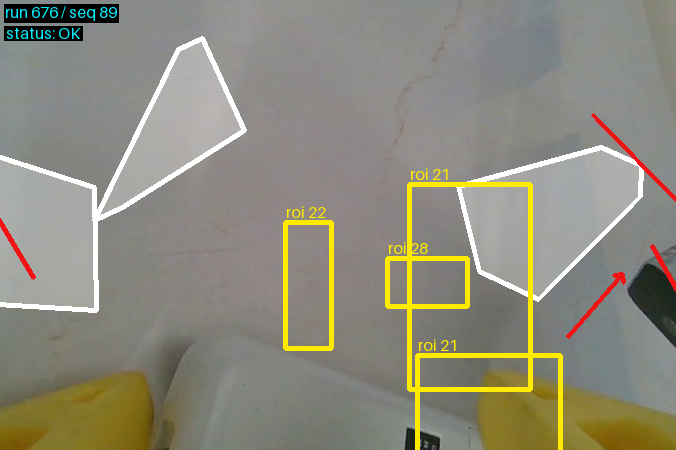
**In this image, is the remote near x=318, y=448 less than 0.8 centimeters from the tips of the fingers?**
Nope.

